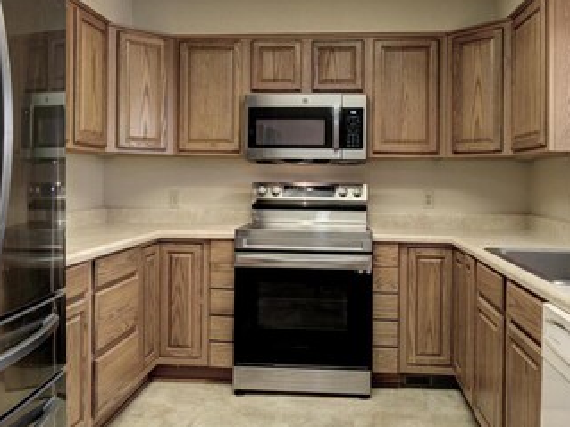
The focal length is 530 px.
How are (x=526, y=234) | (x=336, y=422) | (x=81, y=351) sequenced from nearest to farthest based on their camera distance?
1. (x=81, y=351)
2. (x=336, y=422)
3. (x=526, y=234)

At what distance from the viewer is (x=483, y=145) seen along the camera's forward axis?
10.2 ft

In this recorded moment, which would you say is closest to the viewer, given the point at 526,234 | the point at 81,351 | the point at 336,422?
the point at 81,351

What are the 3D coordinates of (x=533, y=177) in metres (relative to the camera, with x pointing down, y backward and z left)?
(-0.24, -3.43, -1.61)

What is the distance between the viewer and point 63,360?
5.21 ft

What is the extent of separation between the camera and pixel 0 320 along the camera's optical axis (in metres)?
1.23

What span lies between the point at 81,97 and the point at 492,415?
242 cm

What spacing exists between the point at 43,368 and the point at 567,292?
1.43 meters

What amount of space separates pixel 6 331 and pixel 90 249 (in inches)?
43.2

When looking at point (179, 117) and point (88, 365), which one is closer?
point (88, 365)

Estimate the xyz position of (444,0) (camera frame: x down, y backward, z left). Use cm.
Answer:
(-144, -348, -108)

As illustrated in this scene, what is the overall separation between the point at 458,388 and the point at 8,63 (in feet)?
9.43

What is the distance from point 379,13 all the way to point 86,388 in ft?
9.26

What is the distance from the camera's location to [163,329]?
10.4ft

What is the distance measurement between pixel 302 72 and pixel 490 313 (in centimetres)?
183

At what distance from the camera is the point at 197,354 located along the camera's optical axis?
10.4ft

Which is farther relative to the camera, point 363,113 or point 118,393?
point 363,113

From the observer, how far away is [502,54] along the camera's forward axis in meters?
2.96

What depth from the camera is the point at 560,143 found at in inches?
94.8

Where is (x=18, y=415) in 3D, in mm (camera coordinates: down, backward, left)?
(474, -1332, 632)

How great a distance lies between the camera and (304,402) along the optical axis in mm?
2946

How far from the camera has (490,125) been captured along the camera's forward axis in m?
3.05

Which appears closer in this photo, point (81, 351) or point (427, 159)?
point (81, 351)
